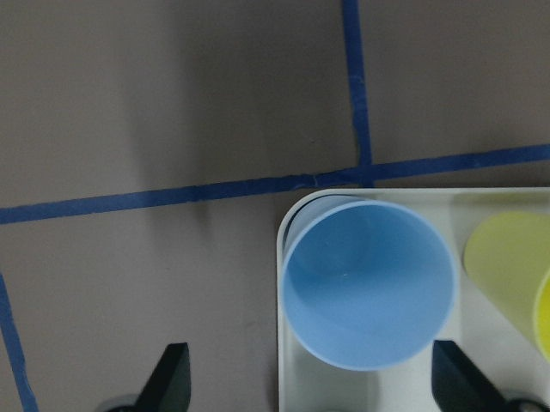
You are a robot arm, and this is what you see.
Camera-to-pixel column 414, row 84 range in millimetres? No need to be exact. 237 mm
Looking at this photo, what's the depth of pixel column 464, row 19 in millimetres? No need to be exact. 233 mm
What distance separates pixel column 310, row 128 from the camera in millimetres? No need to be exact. 238 mm
